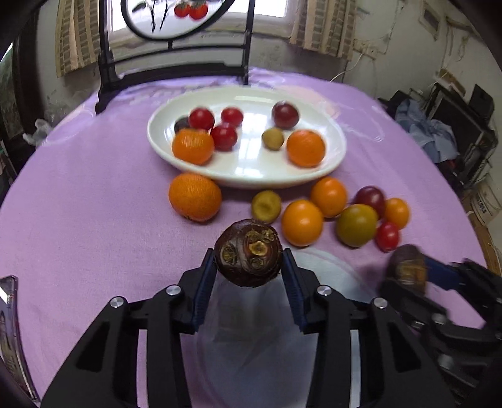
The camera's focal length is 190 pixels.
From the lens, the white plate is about 20.2 cm away.
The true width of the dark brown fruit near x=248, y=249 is 4.0 cm.
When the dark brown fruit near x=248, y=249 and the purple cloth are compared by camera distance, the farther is the purple cloth.
